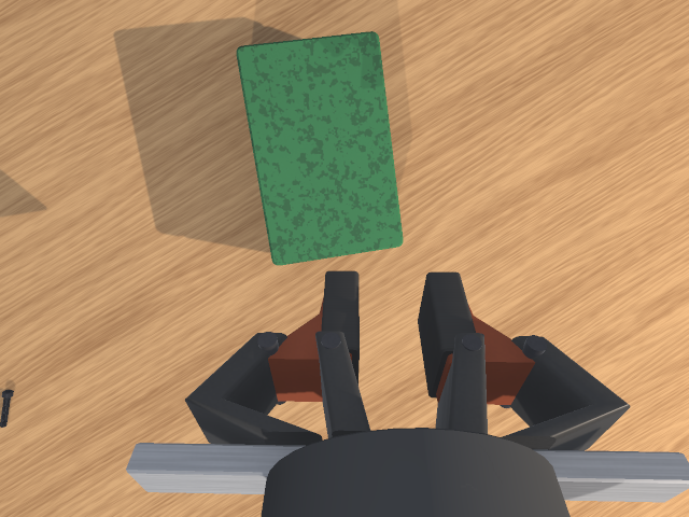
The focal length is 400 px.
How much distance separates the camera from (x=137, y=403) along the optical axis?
0.718 ft

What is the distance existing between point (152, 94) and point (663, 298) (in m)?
0.315

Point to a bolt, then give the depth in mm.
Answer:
(5, 406), 208 mm

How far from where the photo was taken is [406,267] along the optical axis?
0.734 feet

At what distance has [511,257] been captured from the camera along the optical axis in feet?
0.753

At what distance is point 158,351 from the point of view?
21.6 cm

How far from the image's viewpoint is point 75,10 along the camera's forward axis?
0.619 ft

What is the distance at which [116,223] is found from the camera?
20.4 centimetres

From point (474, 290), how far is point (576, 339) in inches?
2.92

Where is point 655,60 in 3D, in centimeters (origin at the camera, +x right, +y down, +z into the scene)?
(17.4, -11.1, 22.2)

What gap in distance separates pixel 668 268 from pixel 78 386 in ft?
1.142

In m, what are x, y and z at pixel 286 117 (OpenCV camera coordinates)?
(-0.025, -0.061, 0.171)

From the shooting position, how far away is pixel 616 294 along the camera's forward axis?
0.787 feet

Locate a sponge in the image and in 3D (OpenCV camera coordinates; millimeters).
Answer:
(322, 145), at (-10, -49, 174)

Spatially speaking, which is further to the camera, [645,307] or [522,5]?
[645,307]

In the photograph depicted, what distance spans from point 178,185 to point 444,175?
0.466ft

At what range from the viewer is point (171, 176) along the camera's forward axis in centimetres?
20.4

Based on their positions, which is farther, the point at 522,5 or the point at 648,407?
the point at 648,407
